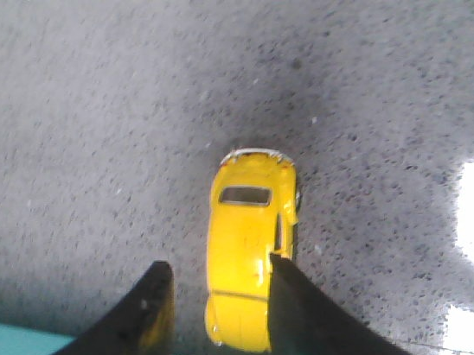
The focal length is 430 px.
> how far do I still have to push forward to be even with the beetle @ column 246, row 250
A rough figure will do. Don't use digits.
Eighty-three millimetres
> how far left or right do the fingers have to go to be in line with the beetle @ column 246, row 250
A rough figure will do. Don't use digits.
Sixteen millimetres to the right
